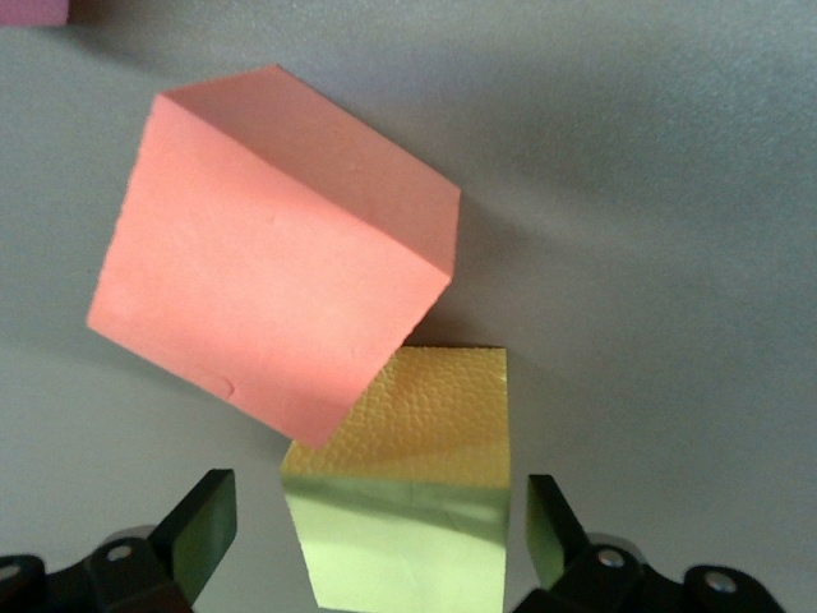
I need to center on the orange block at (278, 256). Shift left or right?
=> left
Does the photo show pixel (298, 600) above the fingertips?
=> no
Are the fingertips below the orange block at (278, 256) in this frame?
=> yes
